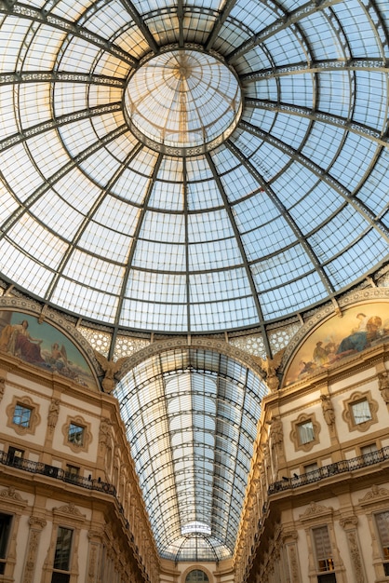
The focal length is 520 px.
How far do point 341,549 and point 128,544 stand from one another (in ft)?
64.1

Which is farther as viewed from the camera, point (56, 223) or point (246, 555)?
point (246, 555)

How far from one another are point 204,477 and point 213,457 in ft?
28.2

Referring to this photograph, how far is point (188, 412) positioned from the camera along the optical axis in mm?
58031

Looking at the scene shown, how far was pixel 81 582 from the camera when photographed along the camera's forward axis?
95.2 ft

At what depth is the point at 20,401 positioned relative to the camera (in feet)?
104

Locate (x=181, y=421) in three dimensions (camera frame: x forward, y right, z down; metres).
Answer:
(60.62, -1.46, 15.12)

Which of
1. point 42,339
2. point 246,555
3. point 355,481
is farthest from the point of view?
point 246,555

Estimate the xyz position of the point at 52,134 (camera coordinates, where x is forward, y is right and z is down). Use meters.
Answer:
(36.34, -9.91, -10.95)

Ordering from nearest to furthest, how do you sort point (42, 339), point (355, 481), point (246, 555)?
1. point (355, 481)
2. point (42, 339)
3. point (246, 555)

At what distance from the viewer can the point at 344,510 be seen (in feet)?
96.1

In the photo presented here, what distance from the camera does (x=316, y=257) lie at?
4041 centimetres

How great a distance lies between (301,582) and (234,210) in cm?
2653

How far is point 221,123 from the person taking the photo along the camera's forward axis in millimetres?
39594

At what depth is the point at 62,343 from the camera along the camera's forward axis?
37656 millimetres

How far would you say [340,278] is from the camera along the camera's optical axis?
129ft

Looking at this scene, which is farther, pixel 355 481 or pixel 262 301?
pixel 262 301

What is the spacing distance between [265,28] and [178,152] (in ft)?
36.1

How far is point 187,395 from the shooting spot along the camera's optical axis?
5534cm

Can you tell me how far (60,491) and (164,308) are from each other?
18258mm

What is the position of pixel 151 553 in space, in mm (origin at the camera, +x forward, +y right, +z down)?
(69062, -5743, 34767)

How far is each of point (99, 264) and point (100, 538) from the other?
20.3m
